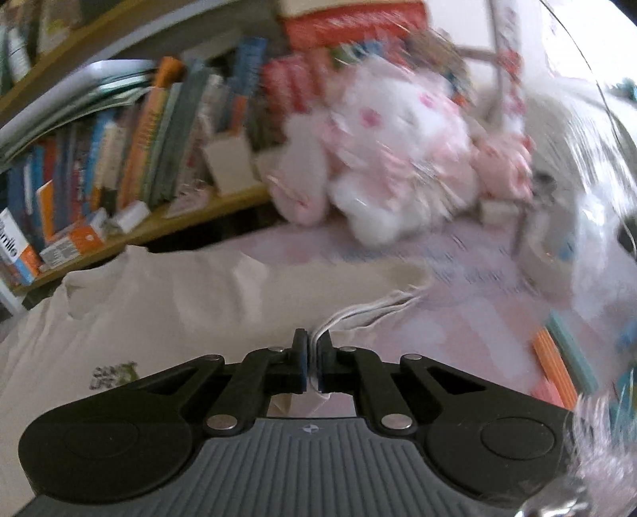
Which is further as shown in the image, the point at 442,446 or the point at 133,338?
the point at 133,338

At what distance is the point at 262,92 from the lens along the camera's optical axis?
0.329 m

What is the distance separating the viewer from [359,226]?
272mm

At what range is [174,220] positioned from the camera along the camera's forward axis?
1.198 feet

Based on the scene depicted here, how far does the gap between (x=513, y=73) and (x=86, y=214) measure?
66.8cm

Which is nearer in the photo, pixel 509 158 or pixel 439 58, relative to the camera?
pixel 509 158

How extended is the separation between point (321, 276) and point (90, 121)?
38.9cm

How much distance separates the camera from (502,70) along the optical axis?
251 mm

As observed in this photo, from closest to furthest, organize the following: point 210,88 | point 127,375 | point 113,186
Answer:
point 127,375 < point 210,88 < point 113,186

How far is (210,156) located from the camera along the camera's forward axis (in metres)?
0.336

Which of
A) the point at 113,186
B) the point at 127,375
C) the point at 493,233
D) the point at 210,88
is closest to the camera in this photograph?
the point at 127,375

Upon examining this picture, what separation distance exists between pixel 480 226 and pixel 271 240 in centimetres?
23.6

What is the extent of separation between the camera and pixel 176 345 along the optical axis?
24.7cm

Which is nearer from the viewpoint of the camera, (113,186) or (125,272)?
(125,272)

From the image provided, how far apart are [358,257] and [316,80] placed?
0.838ft

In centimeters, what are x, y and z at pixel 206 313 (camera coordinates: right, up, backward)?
(-9.6, -4.6, -26.7)

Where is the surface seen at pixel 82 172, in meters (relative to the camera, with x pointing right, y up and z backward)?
(-0.347, 0.143, -0.344)

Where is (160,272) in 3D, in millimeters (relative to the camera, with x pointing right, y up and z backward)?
(-181, -9, -334)

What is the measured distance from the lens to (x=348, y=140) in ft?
0.813

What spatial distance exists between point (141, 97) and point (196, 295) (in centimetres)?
29.2

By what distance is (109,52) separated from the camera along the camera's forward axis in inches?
10.59

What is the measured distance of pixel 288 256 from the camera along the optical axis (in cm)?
31.3

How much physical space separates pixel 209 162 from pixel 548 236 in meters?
0.374
